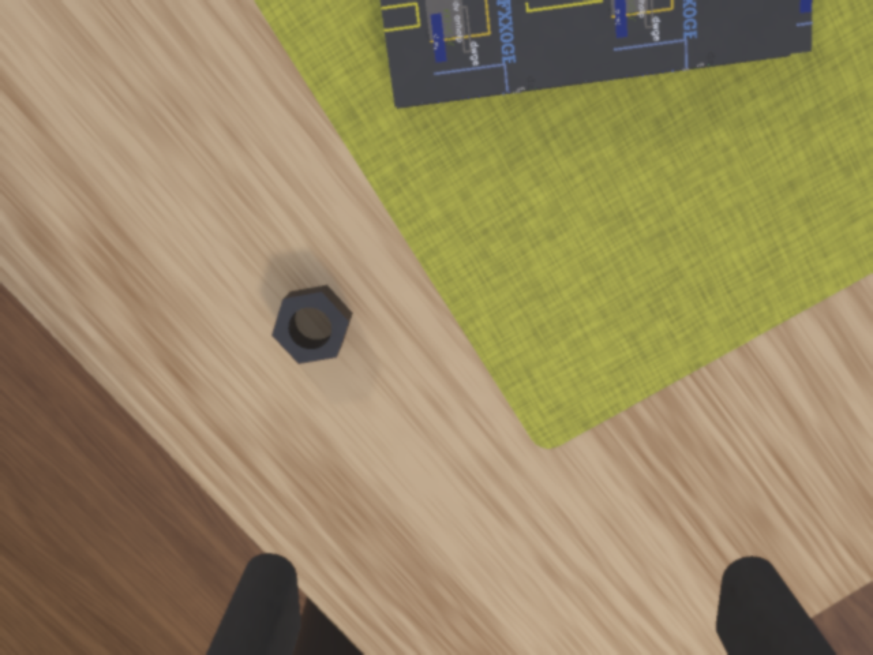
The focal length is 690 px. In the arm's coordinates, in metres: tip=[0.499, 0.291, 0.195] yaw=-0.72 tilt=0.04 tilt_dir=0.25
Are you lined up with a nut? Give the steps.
Nut: at (306, 344)
Spot straight below the gripper: (459, 284)
Error right in the picture ≈ -0.088 m
Error up in the picture ≈ -0.032 m
Picture right, in the arm's axes = (cos(yaw), sin(yaw)) = (cos(-0.72), sin(-0.72)) = (0.752, -0.659)
Picture up, in the arm's axes = (-sin(yaw), cos(yaw)) = (0.659, 0.752)
Move = error right · picture right + error up · picture up = -0.088 · (0.752, -0.659) + (-0.032) · (0.659, 0.752) = (-0.087, 0.034) m
New position = tip + move = (0.499, 0.291) + (-0.087, 0.034) = (0.412, 0.325) m
Length of the move = √((-0.087)² + 0.034²) = 0.093 m
Lined up (within 0.02 m)? 0.093 ≥ 0.02, so no
